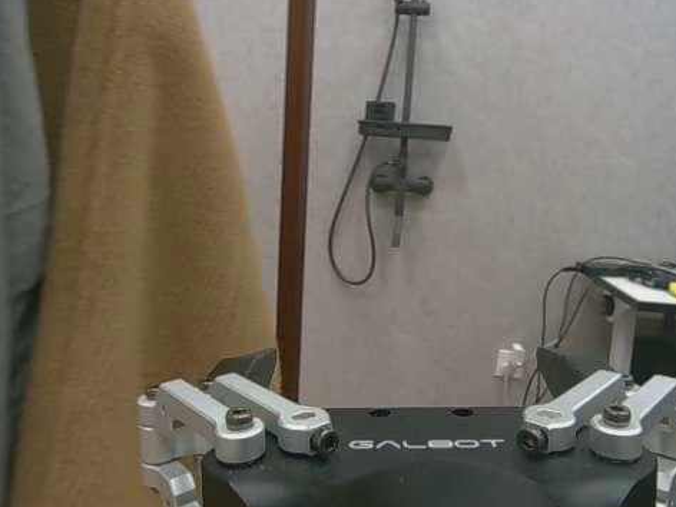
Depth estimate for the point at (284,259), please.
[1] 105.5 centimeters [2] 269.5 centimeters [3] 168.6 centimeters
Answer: [1]
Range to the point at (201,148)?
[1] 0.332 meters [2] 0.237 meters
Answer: [1]
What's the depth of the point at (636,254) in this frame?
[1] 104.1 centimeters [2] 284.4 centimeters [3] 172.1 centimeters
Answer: [3]
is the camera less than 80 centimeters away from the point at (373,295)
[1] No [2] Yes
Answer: [1]
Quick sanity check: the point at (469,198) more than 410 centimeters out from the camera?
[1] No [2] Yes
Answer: [1]
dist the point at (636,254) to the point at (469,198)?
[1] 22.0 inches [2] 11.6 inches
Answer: [1]
